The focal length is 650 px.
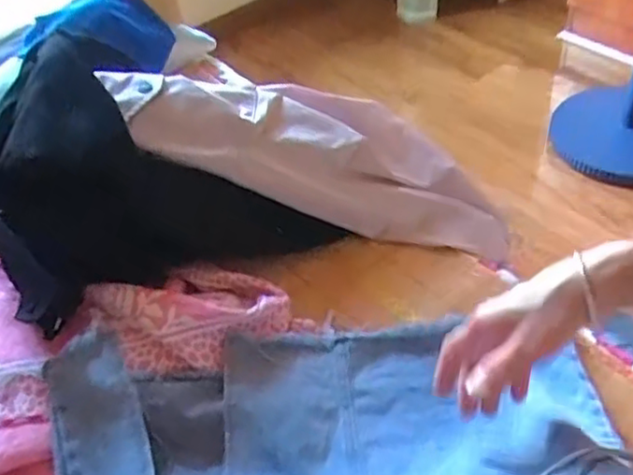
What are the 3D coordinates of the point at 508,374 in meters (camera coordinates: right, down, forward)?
(0.130, 0.093, 0.441)

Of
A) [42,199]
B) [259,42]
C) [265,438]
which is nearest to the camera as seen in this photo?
[265,438]

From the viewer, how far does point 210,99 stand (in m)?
0.687

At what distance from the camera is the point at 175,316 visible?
1.956 feet

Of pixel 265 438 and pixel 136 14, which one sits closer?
pixel 265 438

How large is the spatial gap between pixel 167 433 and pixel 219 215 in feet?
0.745

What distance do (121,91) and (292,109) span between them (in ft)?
0.619

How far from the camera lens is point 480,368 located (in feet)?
1.462

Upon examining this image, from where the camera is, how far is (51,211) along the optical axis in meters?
0.649

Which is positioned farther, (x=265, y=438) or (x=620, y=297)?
(x=265, y=438)

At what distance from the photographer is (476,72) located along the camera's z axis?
1775mm

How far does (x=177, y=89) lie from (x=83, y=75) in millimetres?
92

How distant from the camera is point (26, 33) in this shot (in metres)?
0.938

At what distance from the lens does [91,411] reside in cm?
56.6

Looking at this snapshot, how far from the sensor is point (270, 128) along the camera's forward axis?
2.442ft

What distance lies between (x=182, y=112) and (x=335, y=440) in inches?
13.92

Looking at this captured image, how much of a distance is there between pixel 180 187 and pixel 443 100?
1041 mm

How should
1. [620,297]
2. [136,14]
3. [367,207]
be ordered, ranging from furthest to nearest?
[136,14] → [367,207] → [620,297]

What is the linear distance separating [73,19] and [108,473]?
0.651 meters

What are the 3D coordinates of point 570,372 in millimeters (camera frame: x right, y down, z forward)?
(224, 119, 573)

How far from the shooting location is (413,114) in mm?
1599

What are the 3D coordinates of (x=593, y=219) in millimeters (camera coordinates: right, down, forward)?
(564, -37, 1326)

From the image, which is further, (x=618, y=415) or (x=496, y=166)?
(x=496, y=166)
